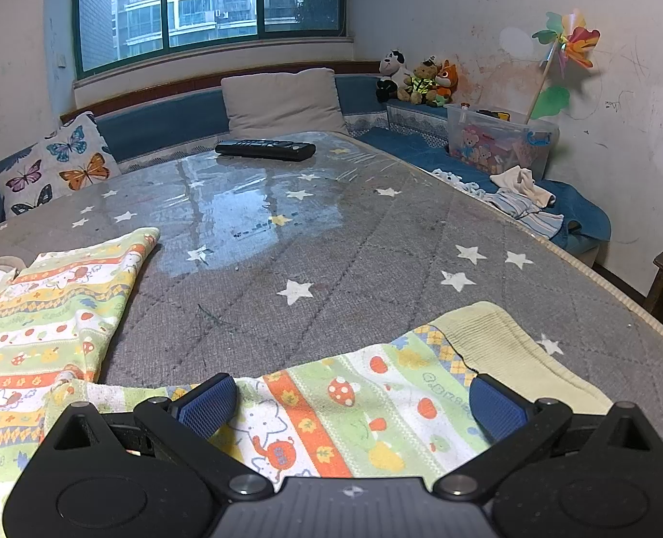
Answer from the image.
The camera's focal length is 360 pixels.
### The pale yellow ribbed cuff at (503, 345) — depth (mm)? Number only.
159

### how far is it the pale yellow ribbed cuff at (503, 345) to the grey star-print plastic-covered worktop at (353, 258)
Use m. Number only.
0.119

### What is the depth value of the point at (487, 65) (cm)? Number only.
137.6

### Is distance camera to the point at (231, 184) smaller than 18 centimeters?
No

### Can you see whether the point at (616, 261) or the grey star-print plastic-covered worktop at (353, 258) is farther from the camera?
point at (616, 261)

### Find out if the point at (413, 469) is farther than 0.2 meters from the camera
No

